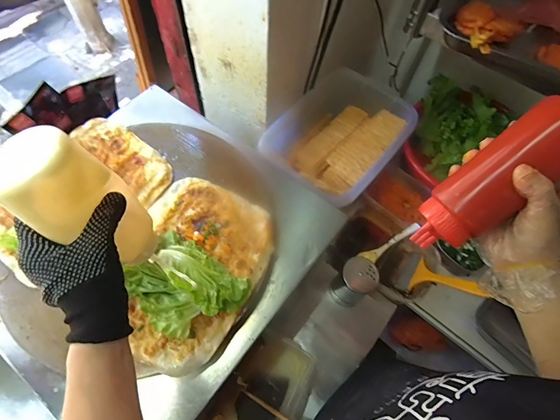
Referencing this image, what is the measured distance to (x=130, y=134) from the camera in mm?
556

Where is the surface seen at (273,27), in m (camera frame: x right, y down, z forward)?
(-0.012, -0.349, 0.633)

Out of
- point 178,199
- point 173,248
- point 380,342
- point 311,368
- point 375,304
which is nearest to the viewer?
point 173,248

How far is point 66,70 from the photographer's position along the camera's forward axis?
7.362ft

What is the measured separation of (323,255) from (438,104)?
0.431 m

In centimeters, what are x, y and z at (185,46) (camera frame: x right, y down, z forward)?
(-21.4, -36.7, 74.5)

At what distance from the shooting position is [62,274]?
274mm

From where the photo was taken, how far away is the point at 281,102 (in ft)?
2.324

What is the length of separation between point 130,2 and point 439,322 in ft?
3.039

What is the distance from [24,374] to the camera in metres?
0.427

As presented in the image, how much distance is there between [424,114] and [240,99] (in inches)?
16.59

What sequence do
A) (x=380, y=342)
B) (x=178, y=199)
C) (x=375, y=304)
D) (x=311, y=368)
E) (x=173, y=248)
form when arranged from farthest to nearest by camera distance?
1. (x=380, y=342)
2. (x=375, y=304)
3. (x=311, y=368)
4. (x=178, y=199)
5. (x=173, y=248)

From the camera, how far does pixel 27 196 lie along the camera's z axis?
0.797 feet

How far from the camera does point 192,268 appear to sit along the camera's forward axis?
428 mm

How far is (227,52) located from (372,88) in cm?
32.7

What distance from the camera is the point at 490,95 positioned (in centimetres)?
75.9

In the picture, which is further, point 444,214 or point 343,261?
point 343,261

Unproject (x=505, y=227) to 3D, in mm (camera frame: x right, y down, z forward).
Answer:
(232, 18, 341)

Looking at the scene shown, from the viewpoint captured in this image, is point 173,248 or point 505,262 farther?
point 173,248

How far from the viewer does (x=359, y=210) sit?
73.9 centimetres

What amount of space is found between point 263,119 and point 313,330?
1.440 feet

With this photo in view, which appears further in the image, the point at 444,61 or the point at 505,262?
the point at 444,61

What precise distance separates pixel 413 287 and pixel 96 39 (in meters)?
2.600
